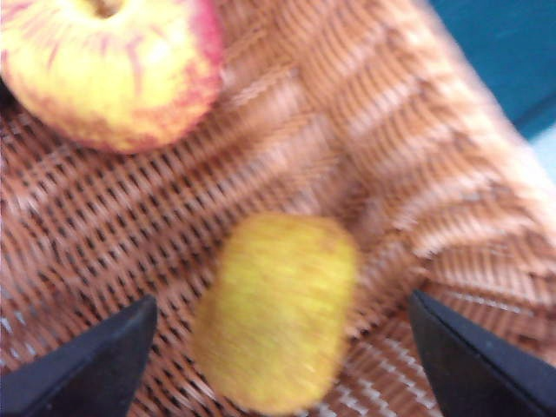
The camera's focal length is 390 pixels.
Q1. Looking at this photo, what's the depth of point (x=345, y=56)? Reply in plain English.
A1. In camera coordinates, point (x=345, y=56) has a depth of 15.1 cm.

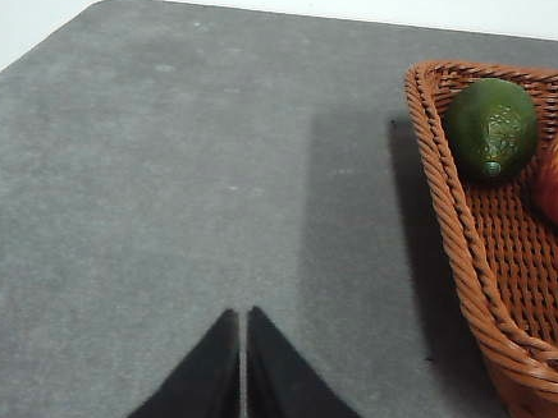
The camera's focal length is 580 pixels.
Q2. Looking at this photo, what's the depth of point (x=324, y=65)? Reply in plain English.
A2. In camera coordinates, point (x=324, y=65) has a depth of 56.9 cm.

